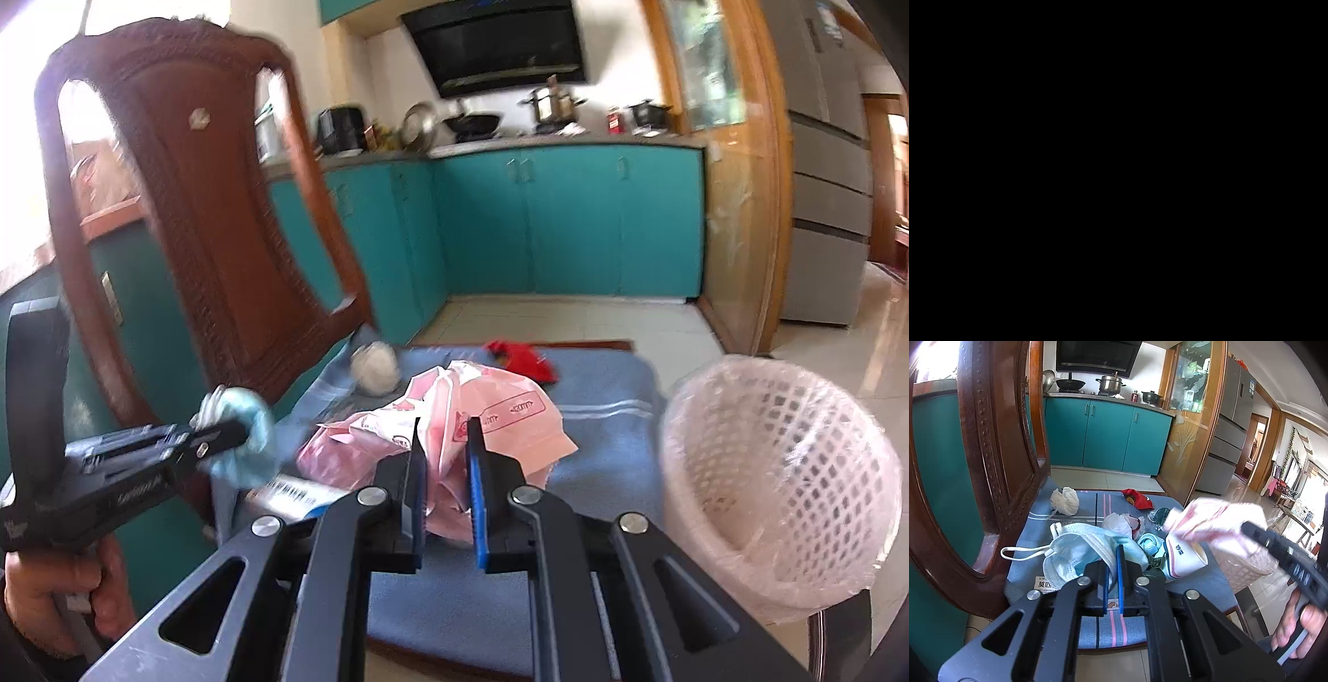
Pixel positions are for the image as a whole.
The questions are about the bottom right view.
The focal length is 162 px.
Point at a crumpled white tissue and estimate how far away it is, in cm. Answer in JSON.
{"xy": [1066, 501], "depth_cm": 34.8}
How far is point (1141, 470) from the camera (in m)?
1.72
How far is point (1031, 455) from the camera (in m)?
0.28
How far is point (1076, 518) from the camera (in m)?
0.36
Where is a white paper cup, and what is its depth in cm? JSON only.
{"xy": [1184, 561], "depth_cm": 21.5}
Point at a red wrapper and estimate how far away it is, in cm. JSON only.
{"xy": [1139, 498], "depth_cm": 40.3}
